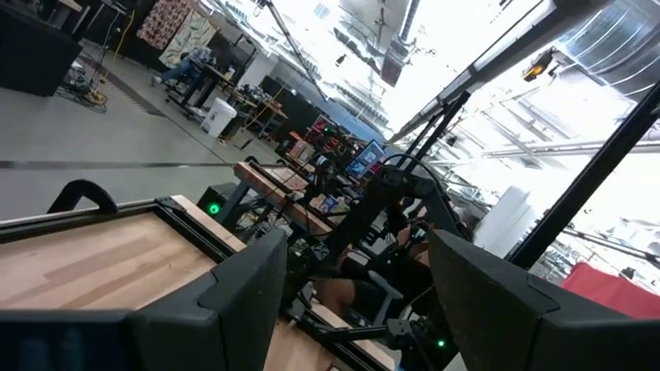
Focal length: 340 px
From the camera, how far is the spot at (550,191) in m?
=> 4.76
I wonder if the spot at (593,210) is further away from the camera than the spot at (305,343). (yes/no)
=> yes
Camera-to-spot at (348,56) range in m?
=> 5.38
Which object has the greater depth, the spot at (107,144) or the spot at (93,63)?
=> spot at (93,63)
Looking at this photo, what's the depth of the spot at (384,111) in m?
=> 5.32
